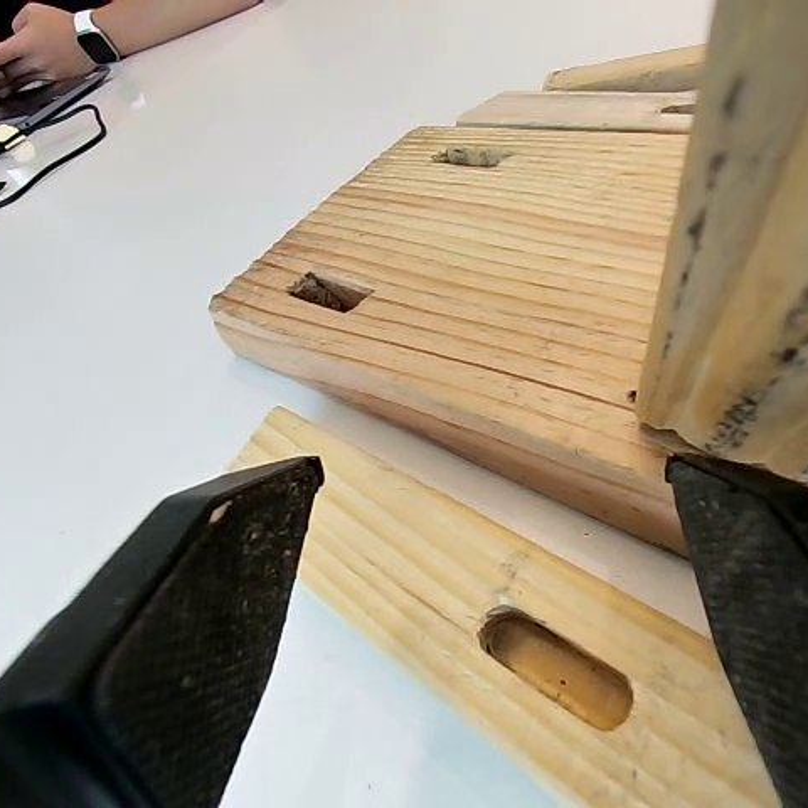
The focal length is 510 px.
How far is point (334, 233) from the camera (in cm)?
20.5
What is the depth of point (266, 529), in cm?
7.9
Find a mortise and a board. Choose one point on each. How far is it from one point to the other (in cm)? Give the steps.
Mortise: at (554, 665), depth ≈ 10.7 cm
Board: at (633, 722), depth ≈ 9.2 cm
Gap across the image ≈ 1.2 cm
Depth gap = 10.7 - 9.2 = 1.5 cm
Distance = √(gap across the image² + depth gap²) = √(1.2² + 1.5²) = 1.9 cm
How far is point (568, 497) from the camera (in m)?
0.14
